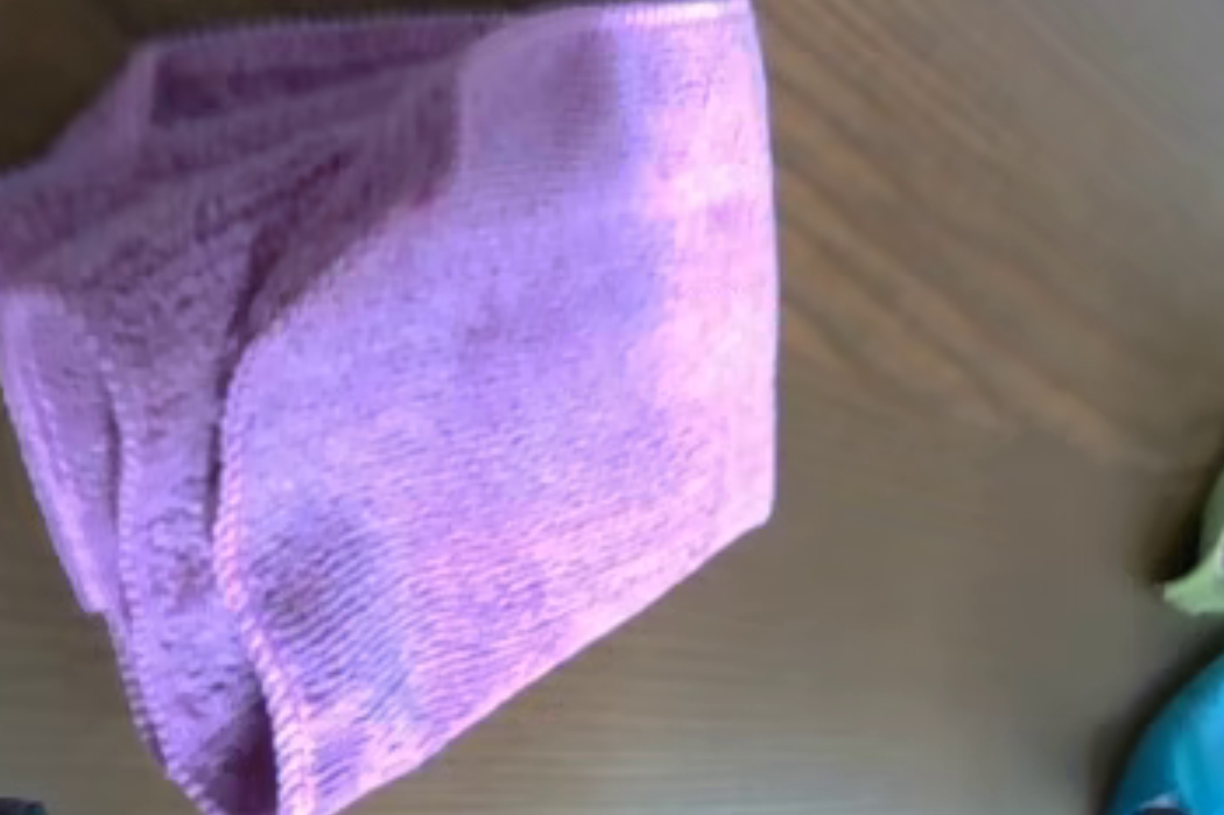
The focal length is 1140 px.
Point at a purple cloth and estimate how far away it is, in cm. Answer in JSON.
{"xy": [372, 264], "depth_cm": 15.5}
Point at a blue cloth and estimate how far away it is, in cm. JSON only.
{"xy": [1218, 767], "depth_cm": 51.9}
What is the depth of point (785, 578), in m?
0.316
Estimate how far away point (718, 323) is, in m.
0.222
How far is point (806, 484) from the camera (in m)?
0.315
